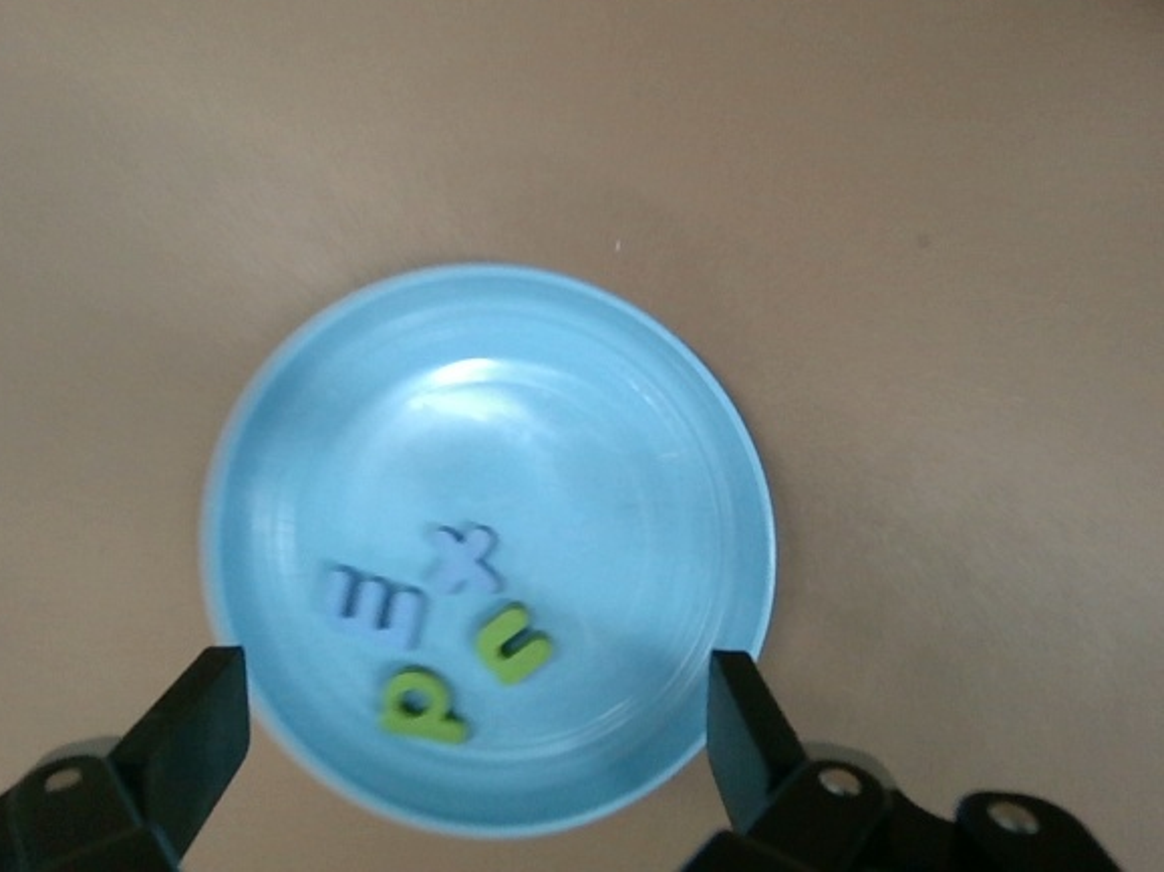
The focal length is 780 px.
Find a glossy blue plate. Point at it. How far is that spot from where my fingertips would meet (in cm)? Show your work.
Where the fingertips would meet: pixel (477, 692), depth ≈ 16.4 cm
Glossy blue plate: pixel (490, 530), depth ≈ 29.0 cm
Forward = object depth − fingertip depth = 29.0 − 16.4 = 12.6 cm
Right of the fingertips ≈ -0.3 cm
Down from the fingertips ≈ -1.3 cm
Straight-line distance = √(forward² + right² + down²) = √(12.6² + (-0.3)² + (-1.3)²) = 12.7 cm
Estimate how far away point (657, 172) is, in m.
0.288
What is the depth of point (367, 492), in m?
0.294
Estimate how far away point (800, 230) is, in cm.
28.4
